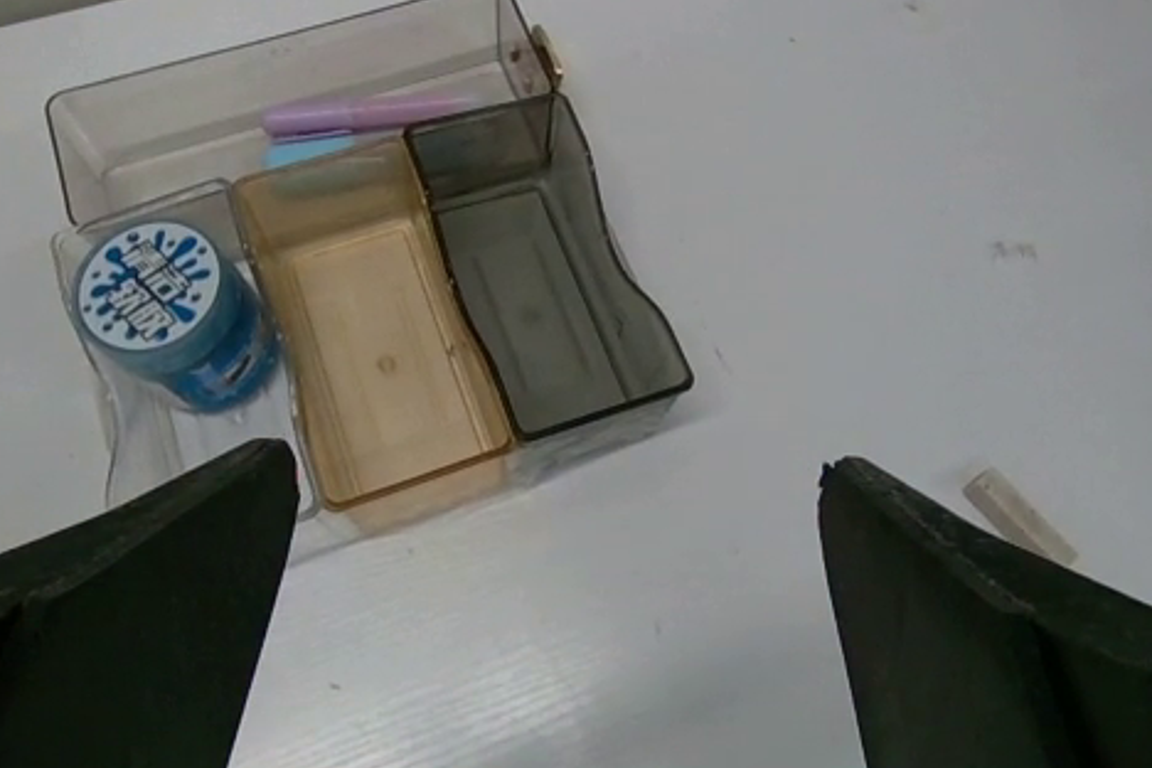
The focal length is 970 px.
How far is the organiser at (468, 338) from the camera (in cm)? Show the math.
Physical size ≈ 23.3 cm
Opposite edges: (86, 349), (602, 209)
Apparent size = sqrt((602 - 86)^2 + (349 - 209)^2) = 535 px
Depth = focal length * physical size / apparent size = 970 * 23.3 / 535 = 42.2 cm
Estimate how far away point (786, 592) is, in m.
0.436
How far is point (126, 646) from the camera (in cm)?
9.8
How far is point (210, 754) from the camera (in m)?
0.120
